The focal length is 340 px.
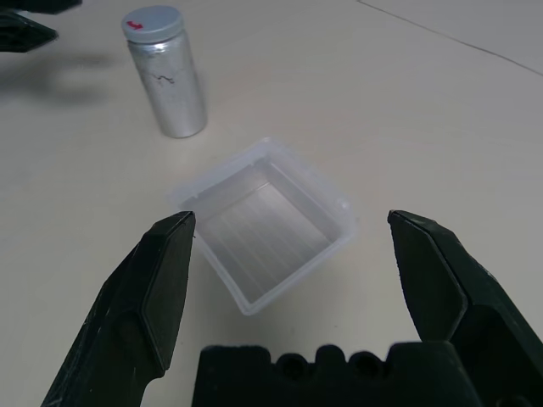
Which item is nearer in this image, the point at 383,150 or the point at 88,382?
the point at 88,382

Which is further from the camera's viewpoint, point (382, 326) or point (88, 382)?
point (382, 326)

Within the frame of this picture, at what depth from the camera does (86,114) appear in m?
0.382

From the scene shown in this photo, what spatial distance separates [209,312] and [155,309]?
147 millimetres

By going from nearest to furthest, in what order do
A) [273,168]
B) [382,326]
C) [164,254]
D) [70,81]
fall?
[164,254] < [382,326] < [273,168] < [70,81]

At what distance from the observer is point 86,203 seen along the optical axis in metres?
0.296

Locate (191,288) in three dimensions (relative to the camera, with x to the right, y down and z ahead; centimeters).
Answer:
(-5.2, 6.1, 23.7)

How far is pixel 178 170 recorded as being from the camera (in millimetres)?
313

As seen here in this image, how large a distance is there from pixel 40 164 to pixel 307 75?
0.305m

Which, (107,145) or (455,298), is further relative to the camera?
(107,145)

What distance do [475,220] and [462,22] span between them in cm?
35.2

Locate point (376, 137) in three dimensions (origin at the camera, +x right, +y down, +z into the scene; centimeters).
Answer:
(10.8, -6.3, 32.1)

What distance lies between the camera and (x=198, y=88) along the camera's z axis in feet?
1.073

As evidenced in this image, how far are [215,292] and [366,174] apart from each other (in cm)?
16.3

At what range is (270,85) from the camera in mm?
391

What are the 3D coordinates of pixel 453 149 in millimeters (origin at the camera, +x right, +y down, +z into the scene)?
(173, -49, 303)

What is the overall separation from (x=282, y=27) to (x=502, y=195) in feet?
1.221

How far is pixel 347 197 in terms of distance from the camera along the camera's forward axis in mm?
274

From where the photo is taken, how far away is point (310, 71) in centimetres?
40.3

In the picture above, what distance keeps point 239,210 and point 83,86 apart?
0.996 feet

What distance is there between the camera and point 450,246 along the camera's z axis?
0.091 metres

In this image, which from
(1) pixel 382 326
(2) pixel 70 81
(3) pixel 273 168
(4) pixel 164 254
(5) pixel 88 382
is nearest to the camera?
(5) pixel 88 382

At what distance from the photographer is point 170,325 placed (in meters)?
0.097
